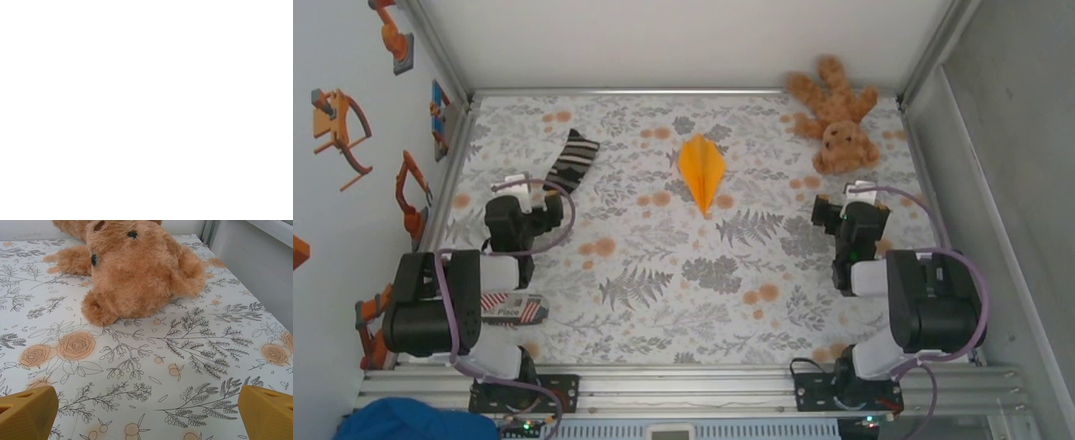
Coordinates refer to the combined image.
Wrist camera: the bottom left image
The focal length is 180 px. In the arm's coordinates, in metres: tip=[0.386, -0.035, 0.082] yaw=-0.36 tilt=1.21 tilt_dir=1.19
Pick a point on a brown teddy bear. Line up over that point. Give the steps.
Brown teddy bear: at (137, 265)
Spot straight below the gripper: (144, 430)
Error right in the picture ≈ -0.009 m
Error up in the picture ≈ 0.125 m
Picture right, in the arm's axes = (cos(yaw), sin(yaw)) = (cos(-0.36), sin(-0.36)) = (0.936, -0.352)
Picture up, in the arm's axes = (-sin(yaw), cos(yaw)) = (0.352, 0.936)
Move = error right × picture right + error up × picture up = -0.009 × (0.936, -0.352) + 0.125 × (0.352, 0.936) = (0.036, 0.120) m
Goal = tip + move = (0.386, -0.035) + (0.036, 0.120) = (0.422, 0.085) m
Length of the move = √(0.036² + 0.120²) = 0.125 m
Already lined up (within 0.02 m)? 0.125 ≥ 0.02, so no
